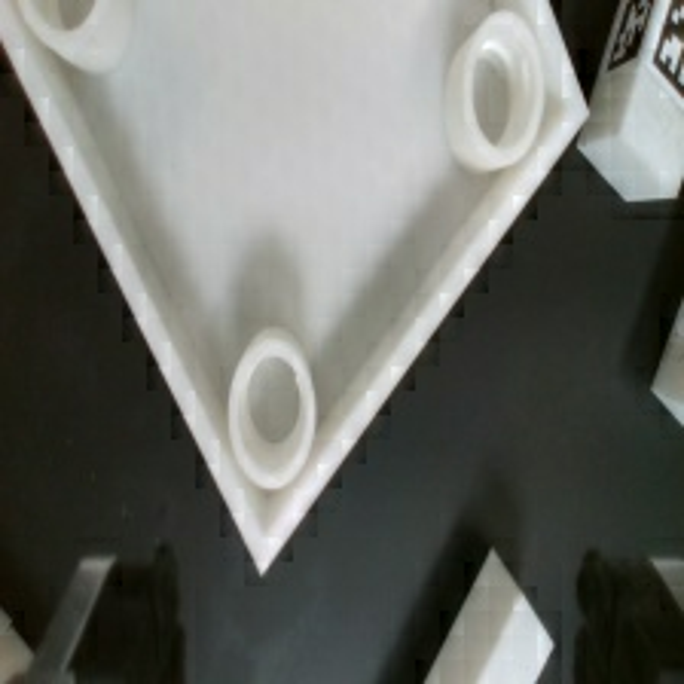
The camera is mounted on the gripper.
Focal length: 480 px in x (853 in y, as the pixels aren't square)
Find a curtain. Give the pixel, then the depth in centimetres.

no curtain in this image

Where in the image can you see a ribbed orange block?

ribbed orange block not found

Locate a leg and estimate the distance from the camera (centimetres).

column 508, row 621, 21 centimetres

